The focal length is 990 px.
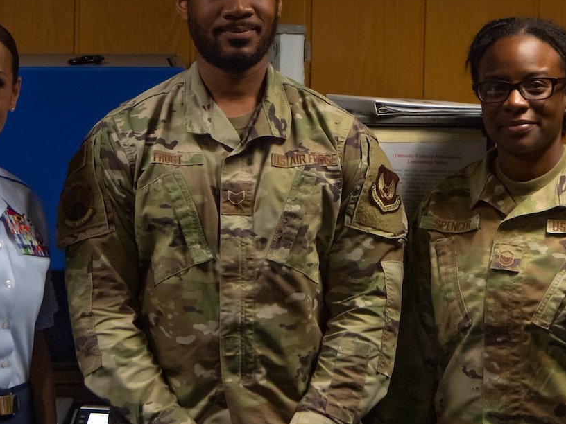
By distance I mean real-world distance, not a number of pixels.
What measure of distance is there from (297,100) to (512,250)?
46cm

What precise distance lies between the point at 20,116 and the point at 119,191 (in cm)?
44

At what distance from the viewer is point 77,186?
5.60ft

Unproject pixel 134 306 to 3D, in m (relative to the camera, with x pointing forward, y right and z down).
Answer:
(1.70, -0.26, 0.16)

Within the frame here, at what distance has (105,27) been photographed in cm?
247

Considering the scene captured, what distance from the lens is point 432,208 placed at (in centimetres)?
188

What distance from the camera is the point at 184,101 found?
1755 millimetres

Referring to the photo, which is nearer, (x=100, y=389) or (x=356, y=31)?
(x=100, y=389)

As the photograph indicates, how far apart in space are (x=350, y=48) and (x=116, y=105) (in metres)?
0.74

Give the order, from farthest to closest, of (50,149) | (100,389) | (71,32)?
(71,32)
(50,149)
(100,389)

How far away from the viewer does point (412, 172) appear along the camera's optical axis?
2103mm

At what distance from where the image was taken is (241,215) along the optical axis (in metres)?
1.67

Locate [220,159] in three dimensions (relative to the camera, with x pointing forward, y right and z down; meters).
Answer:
(1.69, -0.11, -0.09)

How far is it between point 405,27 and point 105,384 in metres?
1.35

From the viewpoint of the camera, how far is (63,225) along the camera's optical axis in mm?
1700

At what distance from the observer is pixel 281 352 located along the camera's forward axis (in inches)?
64.7

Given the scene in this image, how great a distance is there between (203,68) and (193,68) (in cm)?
4

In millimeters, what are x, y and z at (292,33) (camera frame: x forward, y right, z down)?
(2267, 21, -407)

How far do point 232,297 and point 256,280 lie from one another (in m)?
0.05

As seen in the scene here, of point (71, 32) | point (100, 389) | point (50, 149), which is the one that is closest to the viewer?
point (100, 389)

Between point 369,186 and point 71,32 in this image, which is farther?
point 71,32

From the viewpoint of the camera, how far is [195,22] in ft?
5.68
